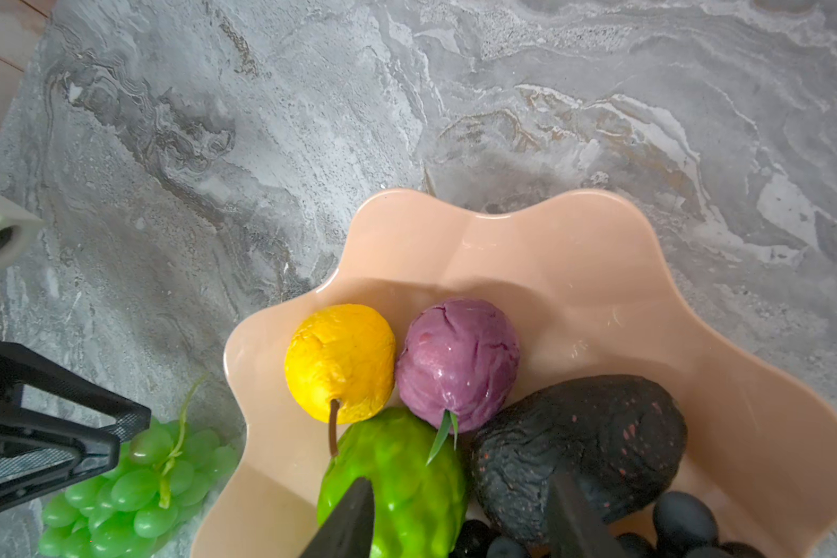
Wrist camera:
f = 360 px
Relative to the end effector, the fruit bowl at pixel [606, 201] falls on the right.
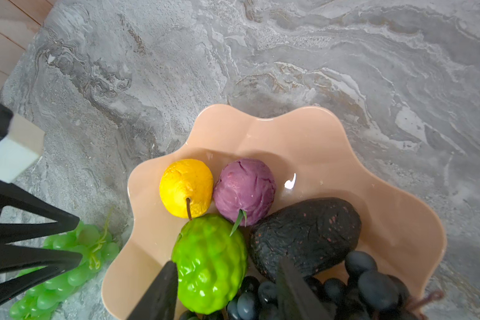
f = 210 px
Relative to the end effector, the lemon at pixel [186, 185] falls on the left.
